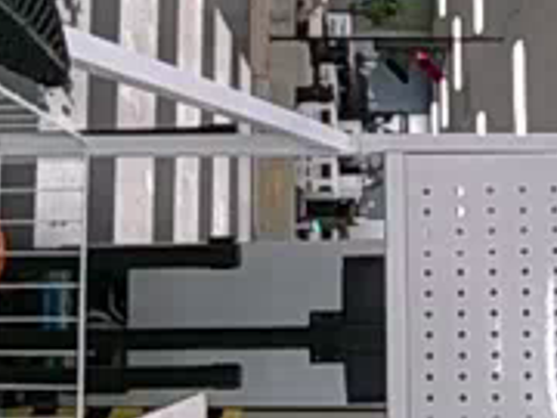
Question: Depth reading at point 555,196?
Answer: roughly 0.497m

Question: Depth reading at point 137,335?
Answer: roughly 1.460m

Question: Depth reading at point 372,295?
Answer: roughly 1.435m

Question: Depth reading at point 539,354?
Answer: roughly 0.481m

